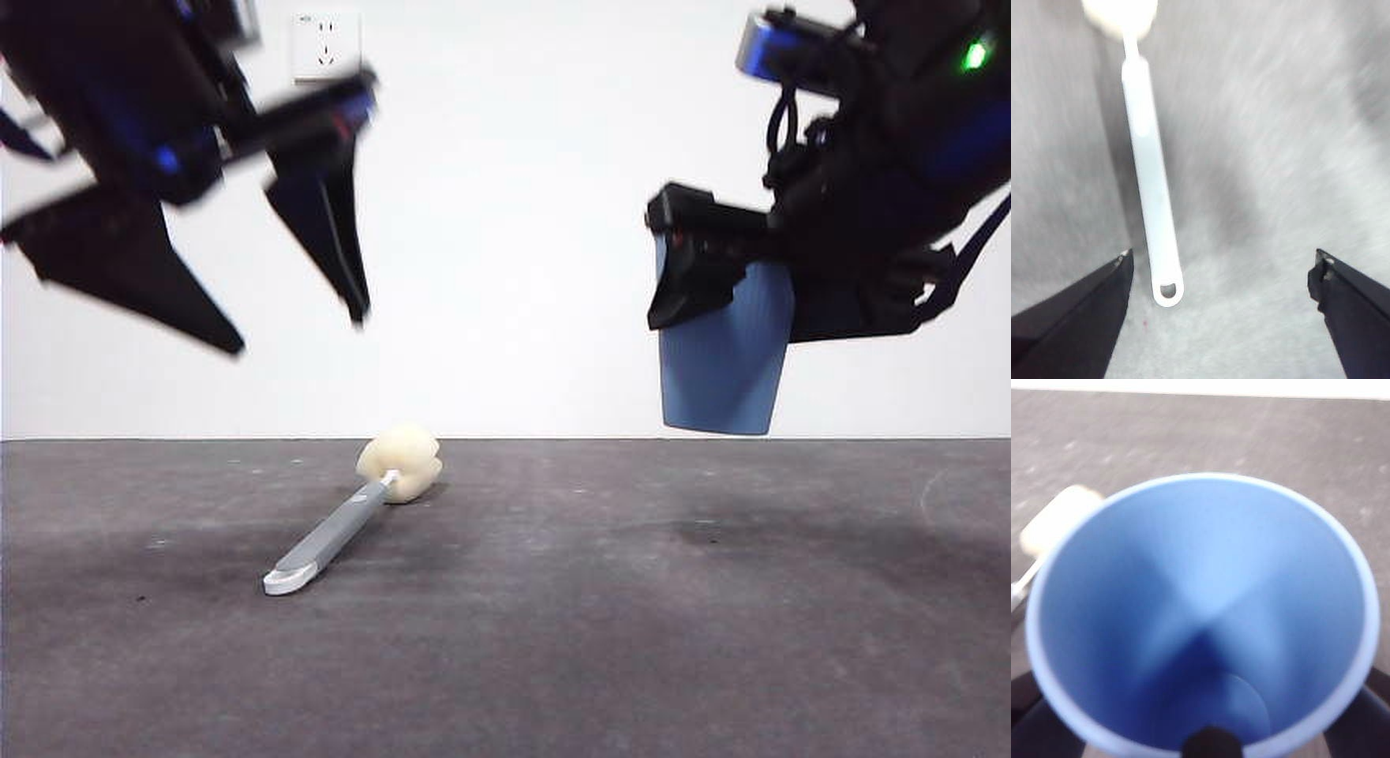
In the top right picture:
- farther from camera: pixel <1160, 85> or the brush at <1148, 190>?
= pixel <1160, 85>
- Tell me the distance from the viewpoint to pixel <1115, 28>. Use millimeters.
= 271
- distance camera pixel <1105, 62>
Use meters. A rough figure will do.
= 0.28
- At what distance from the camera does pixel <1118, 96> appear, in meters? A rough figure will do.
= 0.27
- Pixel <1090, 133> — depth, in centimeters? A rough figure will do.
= 26
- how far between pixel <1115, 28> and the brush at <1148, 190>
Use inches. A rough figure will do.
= 5
